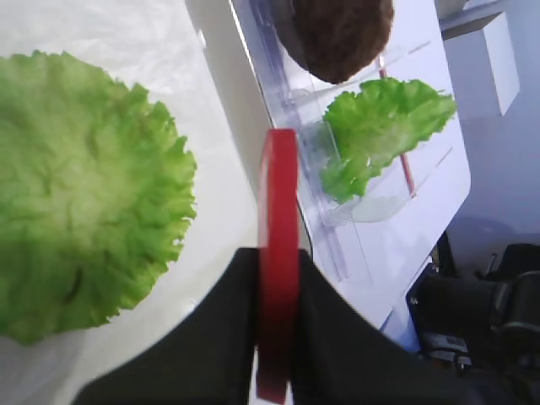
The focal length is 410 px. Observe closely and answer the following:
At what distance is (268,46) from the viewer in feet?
0.991

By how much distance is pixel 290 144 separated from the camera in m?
0.103

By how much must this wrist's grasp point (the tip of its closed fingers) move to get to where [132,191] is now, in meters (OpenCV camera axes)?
(-0.066, -0.024, 0.076)

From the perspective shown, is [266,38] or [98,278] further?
[266,38]

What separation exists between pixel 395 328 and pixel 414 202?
144 millimetres

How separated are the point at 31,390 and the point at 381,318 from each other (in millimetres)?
316

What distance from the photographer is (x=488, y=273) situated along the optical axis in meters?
2.044

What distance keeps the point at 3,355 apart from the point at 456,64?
5.391 ft

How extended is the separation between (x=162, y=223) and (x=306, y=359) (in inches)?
5.77

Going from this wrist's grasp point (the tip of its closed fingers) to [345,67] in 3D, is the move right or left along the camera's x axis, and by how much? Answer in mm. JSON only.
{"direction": "right", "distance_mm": 49}

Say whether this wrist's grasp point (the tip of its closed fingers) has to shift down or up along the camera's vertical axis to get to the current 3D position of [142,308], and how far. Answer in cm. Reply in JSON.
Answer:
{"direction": "down", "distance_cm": 3.7}

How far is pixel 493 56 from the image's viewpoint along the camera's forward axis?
1.472m

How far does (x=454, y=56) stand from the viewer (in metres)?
1.512

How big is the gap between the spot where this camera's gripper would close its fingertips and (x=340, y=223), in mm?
223

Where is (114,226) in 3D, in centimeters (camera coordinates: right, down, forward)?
(-7.1, 2.0, 18.9)

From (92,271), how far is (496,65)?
5.435 ft

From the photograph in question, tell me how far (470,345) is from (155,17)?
1.511 feet

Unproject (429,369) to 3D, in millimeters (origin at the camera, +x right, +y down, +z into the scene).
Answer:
(23, 27, 61)

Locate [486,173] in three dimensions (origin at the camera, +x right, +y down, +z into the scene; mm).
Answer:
(1043, -47, 2016)

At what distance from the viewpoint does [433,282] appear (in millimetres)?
503

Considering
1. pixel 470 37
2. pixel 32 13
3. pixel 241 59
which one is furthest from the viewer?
pixel 470 37

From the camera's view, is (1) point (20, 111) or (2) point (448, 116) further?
(2) point (448, 116)

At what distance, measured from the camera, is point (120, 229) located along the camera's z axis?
191mm

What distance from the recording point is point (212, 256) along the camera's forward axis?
9.89 inches

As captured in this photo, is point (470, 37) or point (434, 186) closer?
point (434, 186)

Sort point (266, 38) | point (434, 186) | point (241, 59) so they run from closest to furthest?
1. point (241, 59)
2. point (266, 38)
3. point (434, 186)

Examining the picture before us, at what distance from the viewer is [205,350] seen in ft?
0.221
